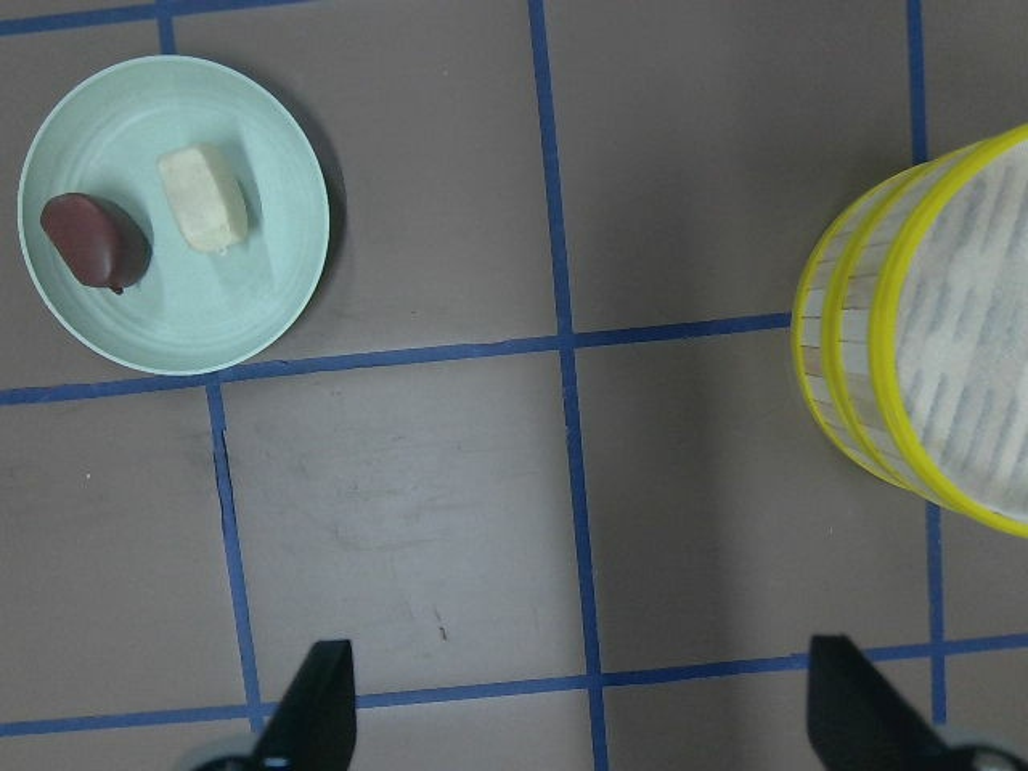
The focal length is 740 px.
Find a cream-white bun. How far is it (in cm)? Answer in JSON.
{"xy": [206, 196], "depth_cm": 45.0}
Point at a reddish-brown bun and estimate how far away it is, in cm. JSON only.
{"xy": [92, 241], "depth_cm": 45.7}
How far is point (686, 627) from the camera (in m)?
0.519
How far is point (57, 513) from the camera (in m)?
0.514
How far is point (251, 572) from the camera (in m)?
0.518
